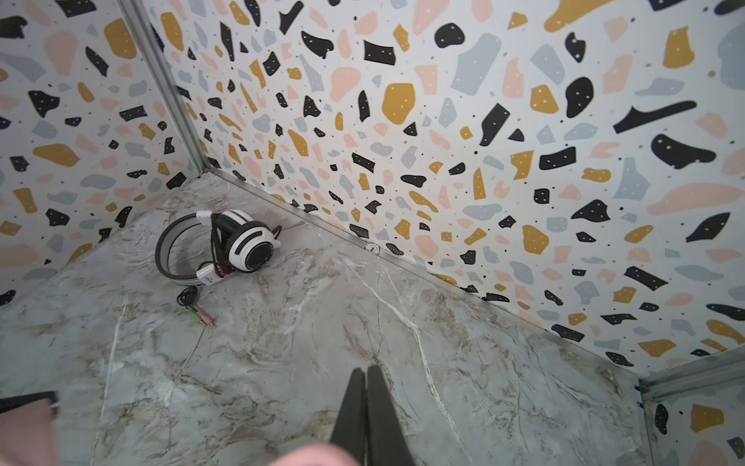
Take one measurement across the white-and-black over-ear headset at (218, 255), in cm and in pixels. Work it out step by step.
Real span ≈ 13.7 cm
Edge pixels: (216, 213), (220, 279)
Span in pixels = √((220 - 216)² + (279 - 213)²) = 66 px
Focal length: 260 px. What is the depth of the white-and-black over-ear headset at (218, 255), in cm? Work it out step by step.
Depth = focal length · real span / span in pixels = 260 · 13.7 / 66 = 54.0 cm
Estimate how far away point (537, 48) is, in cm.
30.7
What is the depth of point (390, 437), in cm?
6.2
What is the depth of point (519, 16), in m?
0.298
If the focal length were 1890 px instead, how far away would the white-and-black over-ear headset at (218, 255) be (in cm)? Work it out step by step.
Depth = focal length · real span / span in pixels = 1890 · 13.7 / 66 = 392.3 cm
